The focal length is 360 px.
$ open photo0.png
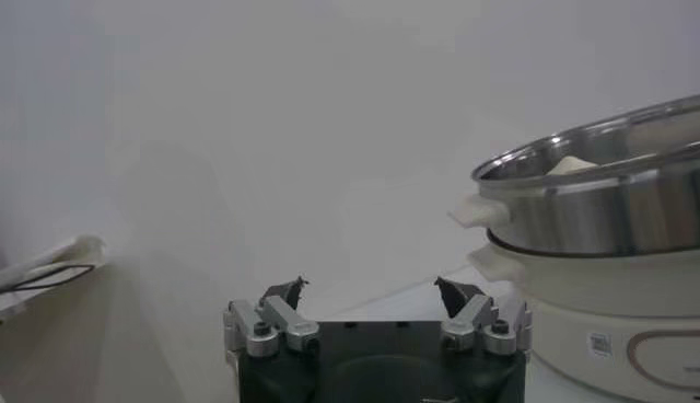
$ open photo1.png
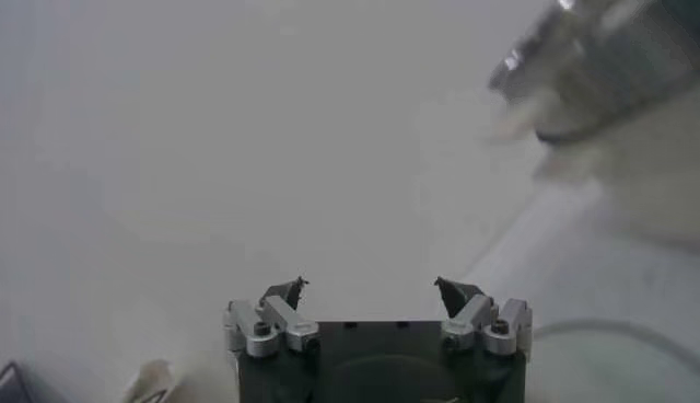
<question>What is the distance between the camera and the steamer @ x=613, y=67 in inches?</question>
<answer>Roughly 8.9 inches.</answer>
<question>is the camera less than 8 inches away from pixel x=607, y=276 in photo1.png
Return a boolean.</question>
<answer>False</answer>
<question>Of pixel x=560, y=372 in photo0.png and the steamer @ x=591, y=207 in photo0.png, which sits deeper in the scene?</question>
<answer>Pixel x=560, y=372 in photo0.png.</answer>
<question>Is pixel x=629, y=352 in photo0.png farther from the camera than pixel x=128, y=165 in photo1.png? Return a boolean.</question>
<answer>False</answer>
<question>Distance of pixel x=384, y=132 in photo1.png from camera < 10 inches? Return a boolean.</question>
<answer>False</answer>
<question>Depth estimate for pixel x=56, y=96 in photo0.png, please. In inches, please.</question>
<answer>Roughly 23.2 inches.</answer>
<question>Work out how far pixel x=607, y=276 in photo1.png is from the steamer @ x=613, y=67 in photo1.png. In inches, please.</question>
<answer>Roughly 9.0 inches.</answer>
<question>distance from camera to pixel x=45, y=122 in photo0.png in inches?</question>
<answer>Roughly 23.4 inches.</answer>
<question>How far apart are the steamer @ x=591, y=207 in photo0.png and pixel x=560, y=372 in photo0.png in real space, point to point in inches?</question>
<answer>Roughly 8.2 inches.</answer>
